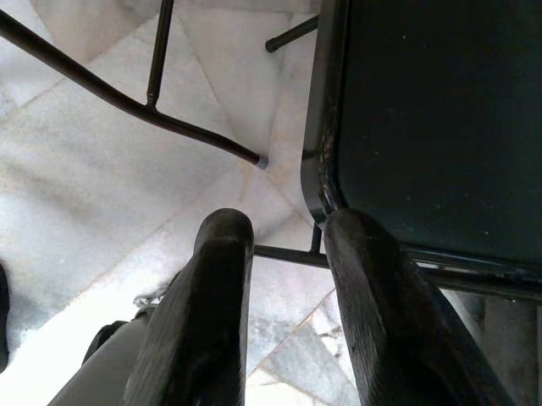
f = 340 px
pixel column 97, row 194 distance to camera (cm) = 59.6
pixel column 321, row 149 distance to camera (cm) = 25.9
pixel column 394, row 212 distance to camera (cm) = 25.6
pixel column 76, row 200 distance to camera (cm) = 59.1
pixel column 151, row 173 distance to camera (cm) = 61.1
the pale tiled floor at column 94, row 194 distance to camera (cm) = 59.6
